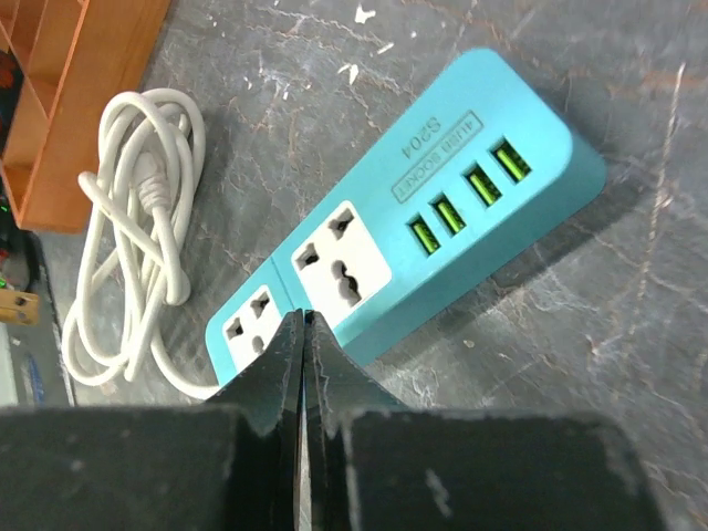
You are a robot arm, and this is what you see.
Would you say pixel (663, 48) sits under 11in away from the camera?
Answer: yes
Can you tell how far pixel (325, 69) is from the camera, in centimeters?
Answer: Estimated at 21.7cm.
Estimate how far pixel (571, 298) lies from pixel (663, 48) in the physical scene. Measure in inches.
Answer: My estimate is 2.8in.
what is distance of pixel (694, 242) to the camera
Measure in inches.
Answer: Looks like 5.1in.
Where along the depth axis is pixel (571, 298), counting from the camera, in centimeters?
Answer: It's about 14.7cm away.
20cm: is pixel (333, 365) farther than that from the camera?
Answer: no
